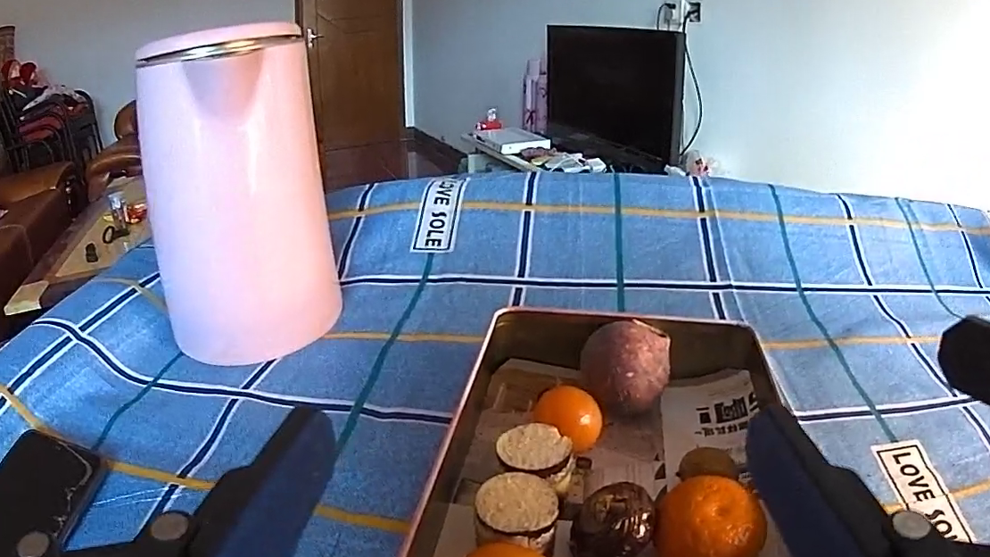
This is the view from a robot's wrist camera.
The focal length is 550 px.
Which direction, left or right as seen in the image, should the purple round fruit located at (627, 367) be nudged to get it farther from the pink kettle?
Right
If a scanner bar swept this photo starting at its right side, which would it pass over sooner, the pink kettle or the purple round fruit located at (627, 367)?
The purple round fruit
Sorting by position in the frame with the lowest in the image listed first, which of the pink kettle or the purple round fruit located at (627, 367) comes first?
The purple round fruit
